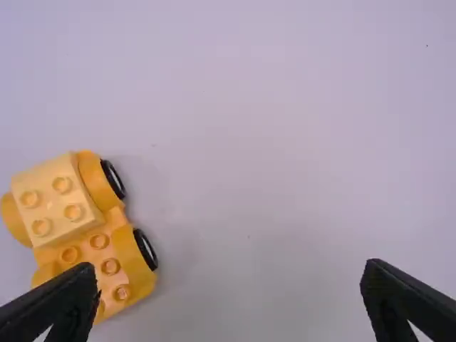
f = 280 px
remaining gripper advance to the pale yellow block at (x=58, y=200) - 5.3 centimetres
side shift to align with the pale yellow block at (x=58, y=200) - 9.0 centimetres to the left
